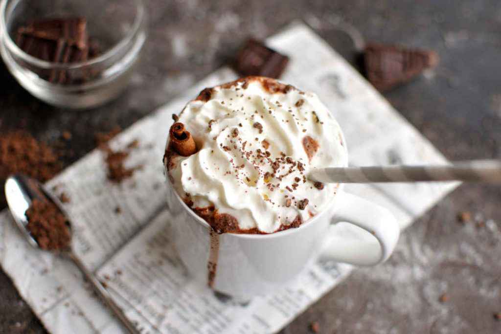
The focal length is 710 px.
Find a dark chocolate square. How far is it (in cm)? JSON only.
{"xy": [260, 60], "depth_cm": 45.6}
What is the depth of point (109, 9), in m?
0.471
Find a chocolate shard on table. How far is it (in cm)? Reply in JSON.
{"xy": [396, 64], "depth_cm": 47.0}
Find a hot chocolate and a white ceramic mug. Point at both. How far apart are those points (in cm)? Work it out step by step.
Hot chocolate: pixel (254, 156), depth ≈ 32.2 cm
White ceramic mug: pixel (279, 248), depth ≈ 33.0 cm
Gap across the image ≈ 4.4 cm
Depth gap = 33.0 - 32.2 = 0.8 cm
Total distance = √(gap across the image² + depth gap²) = √(4.4² + 0.8²) = 4.5 cm
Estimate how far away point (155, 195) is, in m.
0.420
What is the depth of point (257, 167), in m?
0.319
